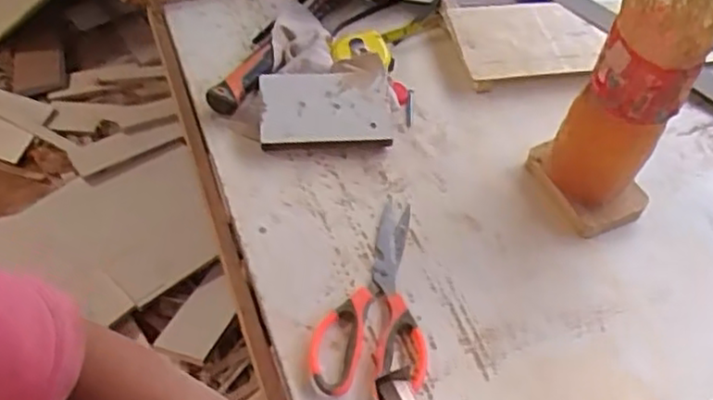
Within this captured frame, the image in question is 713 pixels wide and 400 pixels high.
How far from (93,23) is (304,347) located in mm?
1511

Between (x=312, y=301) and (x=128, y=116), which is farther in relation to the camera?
(x=128, y=116)

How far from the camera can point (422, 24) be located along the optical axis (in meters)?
0.83

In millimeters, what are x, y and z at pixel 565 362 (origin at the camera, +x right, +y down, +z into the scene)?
(179, 139, 603)

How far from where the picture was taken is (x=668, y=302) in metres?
0.64

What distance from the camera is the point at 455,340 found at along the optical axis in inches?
24.09

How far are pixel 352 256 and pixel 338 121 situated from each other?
0.15 metres

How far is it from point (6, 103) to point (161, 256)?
0.59 m

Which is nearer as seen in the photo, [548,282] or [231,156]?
[548,282]

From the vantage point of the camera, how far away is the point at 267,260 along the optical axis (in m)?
0.65

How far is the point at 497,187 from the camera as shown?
705 mm

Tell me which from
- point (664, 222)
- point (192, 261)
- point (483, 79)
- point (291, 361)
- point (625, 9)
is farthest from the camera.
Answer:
point (192, 261)

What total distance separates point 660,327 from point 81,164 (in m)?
1.31

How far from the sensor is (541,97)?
30.76 inches

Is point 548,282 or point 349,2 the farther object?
point 349,2

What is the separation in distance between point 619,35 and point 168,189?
113.3 centimetres

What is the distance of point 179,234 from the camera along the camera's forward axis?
1.48m

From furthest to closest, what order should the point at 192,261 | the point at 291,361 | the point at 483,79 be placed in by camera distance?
1. the point at 192,261
2. the point at 483,79
3. the point at 291,361

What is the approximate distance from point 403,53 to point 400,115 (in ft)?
0.35

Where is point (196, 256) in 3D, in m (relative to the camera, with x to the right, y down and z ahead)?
(-0.334, 0.117, 1.471)

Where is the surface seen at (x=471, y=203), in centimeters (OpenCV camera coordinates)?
(11.4, 0.3, 69.3)

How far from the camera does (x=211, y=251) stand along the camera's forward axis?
146.4 cm

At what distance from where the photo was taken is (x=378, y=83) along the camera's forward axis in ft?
2.41
